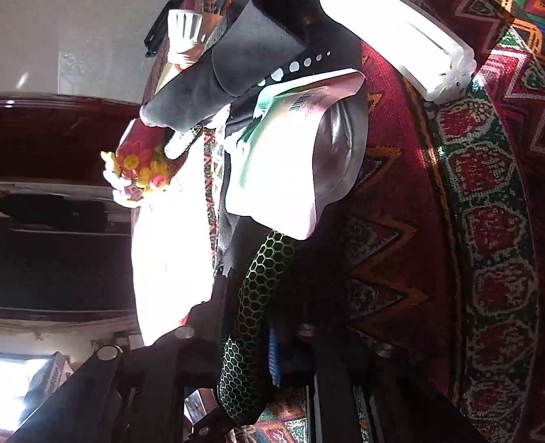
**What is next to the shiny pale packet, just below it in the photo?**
A long object with a honeycomb pattern is next to the packet.

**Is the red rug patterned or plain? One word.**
Patterned

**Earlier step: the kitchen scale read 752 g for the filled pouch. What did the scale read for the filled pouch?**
The scale read 752 g.

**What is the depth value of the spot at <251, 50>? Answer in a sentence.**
Seen from the camera, the spot at <251, 50> lies at a depth of 10.9 centimeters.

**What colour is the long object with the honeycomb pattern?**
It is black and green.

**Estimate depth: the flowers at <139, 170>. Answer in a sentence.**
The flowers at <139, 170> have a depth from the camera of 24.9 centimeters.

